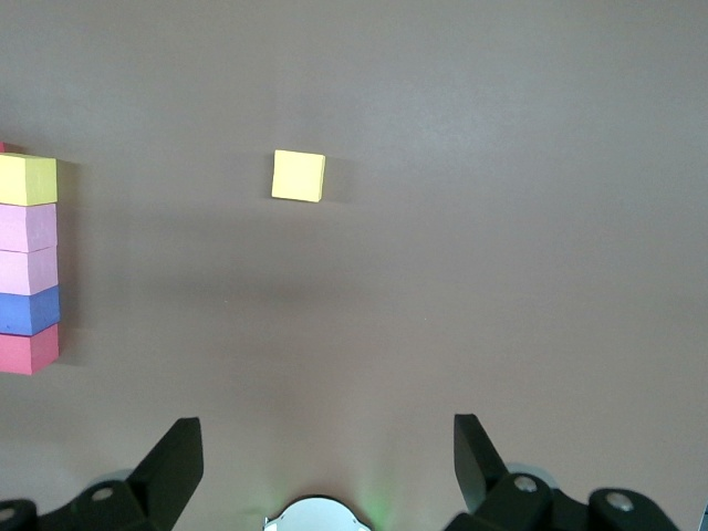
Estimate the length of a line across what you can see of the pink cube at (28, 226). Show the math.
Physical span ≈ 6.0 cm
Opposite edges: (28, 207), (28, 251)
Span in the image = 251 − 207 = 44 px
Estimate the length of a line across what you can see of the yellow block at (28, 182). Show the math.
Physical span ≈ 6.3 cm
Opposite edges: (28, 156), (28, 205)
Span in the image = 205 − 156 = 49 px
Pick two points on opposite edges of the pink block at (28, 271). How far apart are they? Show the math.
Physical span ≈ 5.8 cm
Opposite edges: (28, 253), (28, 294)
Span in the image = 294 − 253 = 41 px
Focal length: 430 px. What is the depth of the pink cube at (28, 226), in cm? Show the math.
Distance = focal length × physical span ÷ span in the image = 430 × 6.0 ÷ 44 = 58.6 cm
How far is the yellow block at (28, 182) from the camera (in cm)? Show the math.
Distance = focal length × physical span ÷ span in the image = 430 × 6.3 ÷ 49 = 55.3 cm
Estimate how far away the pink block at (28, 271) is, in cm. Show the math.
Distance = focal length × physical span ÷ span in the image = 430 × 5.8 ÷ 41 = 60.8 cm
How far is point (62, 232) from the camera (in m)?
0.630
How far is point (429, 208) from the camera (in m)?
0.620
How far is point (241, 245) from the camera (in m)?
0.634
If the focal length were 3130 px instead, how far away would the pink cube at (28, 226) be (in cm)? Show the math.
Distance = focal length × physical span ÷ span in the image = 3130 × 6.0 ÷ 44 = 426.8 cm
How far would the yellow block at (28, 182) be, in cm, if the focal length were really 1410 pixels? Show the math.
Distance = focal length × physical span ÷ span in the image = 1410 × 6.3 ÷ 49 = 181.3 cm
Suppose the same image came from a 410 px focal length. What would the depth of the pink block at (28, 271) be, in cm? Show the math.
Distance = focal length × physical span ÷ span in the image = 410 × 5.8 ÷ 41 = 58.0 cm
